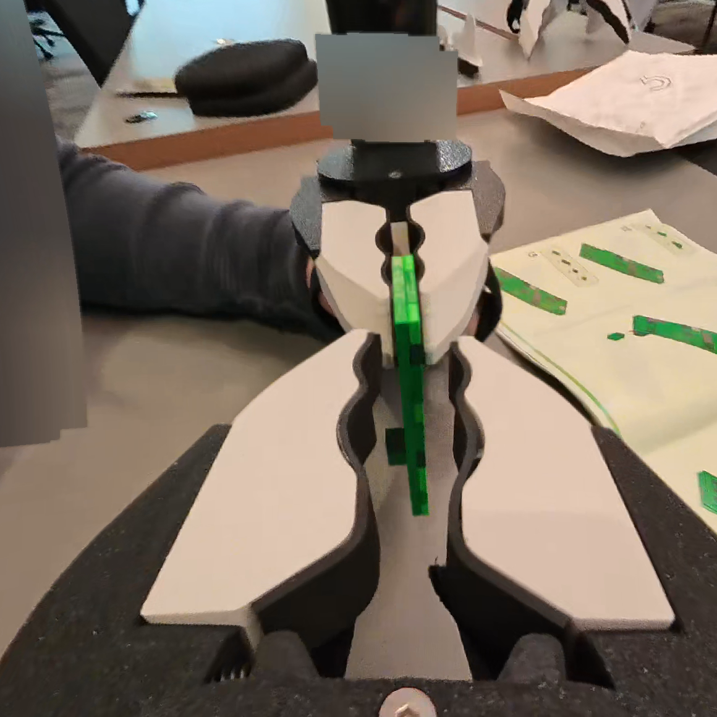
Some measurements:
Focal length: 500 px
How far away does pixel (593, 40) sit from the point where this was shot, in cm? 68.3
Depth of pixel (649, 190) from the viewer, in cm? 41.4
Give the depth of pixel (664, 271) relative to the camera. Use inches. 12.7
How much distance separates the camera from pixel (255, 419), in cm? 9.8
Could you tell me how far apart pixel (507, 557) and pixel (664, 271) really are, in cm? 33.1
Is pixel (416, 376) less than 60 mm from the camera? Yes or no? No
